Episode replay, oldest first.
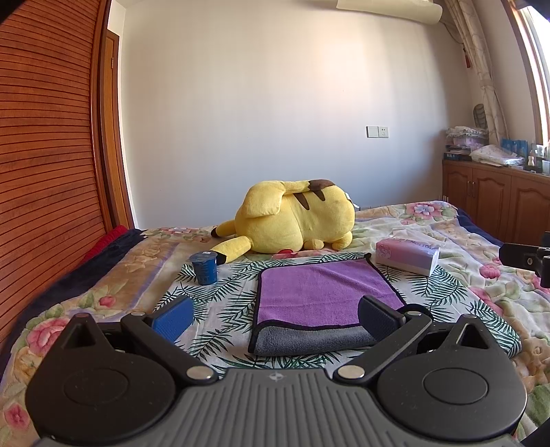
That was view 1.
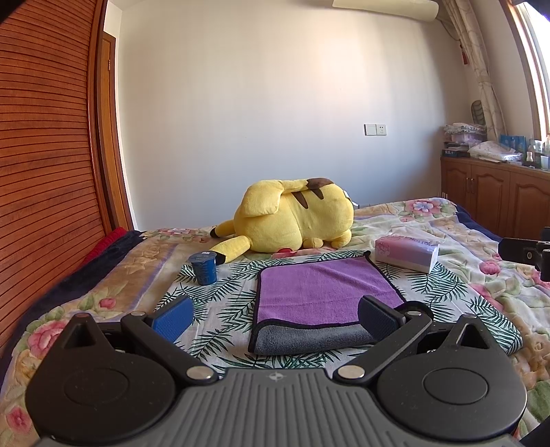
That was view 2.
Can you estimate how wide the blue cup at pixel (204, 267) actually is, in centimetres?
5.5
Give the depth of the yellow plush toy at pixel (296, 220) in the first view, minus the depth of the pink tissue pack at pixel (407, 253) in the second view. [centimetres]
23.5
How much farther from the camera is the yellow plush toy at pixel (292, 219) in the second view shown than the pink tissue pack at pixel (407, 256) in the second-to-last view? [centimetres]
22.7
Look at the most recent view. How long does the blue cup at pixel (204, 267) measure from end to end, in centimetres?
8.0
